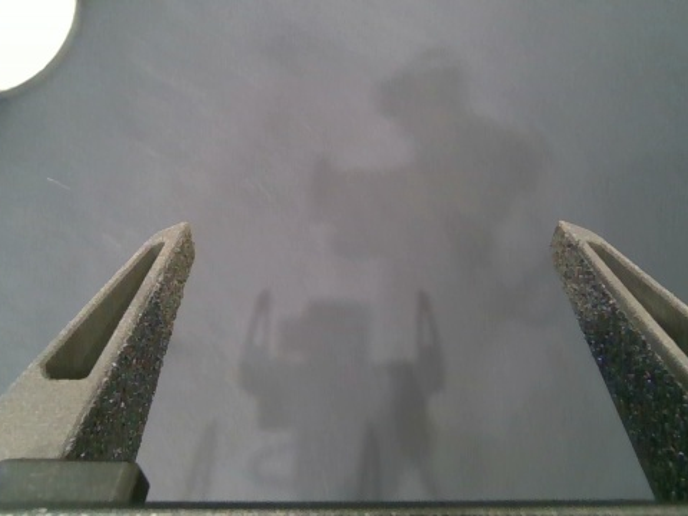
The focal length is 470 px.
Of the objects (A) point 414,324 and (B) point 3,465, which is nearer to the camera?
(B) point 3,465

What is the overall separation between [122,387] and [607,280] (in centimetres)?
10.0

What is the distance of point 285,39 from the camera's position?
31.9cm

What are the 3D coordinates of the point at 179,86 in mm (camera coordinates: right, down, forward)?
(-113, -118, 316)

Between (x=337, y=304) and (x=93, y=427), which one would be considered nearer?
(x=93, y=427)

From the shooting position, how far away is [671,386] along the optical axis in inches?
3.14

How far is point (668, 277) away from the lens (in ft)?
1.04

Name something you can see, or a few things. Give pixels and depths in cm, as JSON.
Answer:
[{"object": "disc", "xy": [22, 29], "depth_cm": 30.7}]

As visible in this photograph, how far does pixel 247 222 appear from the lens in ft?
1.02

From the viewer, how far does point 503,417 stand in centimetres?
31.0

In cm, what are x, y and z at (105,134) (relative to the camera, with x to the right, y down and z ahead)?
(-16.4, -8.5, 31.3)

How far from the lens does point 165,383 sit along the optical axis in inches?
11.65

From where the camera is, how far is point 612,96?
32.4cm

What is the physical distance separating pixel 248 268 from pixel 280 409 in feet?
0.31

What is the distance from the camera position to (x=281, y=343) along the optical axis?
308 millimetres

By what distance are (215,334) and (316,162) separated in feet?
0.44

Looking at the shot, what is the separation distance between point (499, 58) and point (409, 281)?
0.547 feet
